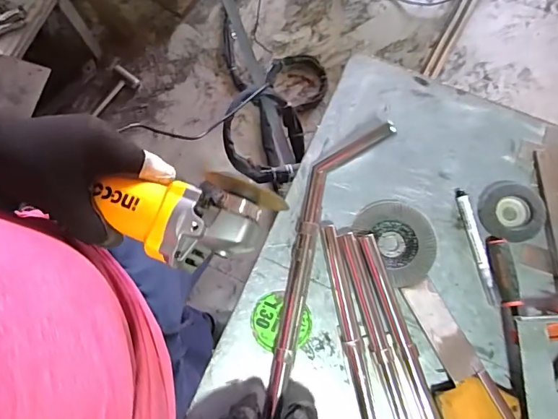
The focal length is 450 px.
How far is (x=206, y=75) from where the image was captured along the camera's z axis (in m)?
1.512

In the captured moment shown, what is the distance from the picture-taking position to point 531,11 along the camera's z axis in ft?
5.215

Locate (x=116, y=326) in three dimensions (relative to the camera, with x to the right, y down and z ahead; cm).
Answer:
(-13.4, 9.6, 35.9)

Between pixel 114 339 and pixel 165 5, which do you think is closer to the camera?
pixel 114 339

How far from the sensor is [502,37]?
155.7 centimetres

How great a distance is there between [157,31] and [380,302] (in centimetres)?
139.1

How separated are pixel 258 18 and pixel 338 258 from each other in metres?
1.286

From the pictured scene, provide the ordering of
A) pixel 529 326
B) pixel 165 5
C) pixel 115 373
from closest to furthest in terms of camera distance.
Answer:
pixel 115 373 → pixel 529 326 → pixel 165 5

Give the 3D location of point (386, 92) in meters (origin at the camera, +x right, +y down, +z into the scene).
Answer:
(0.132, -0.144, 0.562)

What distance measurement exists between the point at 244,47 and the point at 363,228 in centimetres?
117.3

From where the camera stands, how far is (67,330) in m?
0.299

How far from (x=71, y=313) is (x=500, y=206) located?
469 millimetres

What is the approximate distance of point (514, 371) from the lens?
1.661 feet

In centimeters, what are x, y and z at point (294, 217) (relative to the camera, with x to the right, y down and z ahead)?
(1.8, 1.0, 52.8)

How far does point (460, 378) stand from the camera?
482 millimetres

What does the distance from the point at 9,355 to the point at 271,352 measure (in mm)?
298

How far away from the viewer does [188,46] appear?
1.547 meters

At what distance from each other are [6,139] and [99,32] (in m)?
1.376

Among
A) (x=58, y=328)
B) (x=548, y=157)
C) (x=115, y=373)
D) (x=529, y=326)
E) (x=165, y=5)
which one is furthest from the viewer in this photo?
(x=165, y=5)

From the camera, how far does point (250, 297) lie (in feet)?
1.676

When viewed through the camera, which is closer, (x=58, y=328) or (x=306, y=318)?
(x=58, y=328)

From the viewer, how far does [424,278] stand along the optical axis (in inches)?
20.37

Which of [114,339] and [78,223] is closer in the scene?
[114,339]
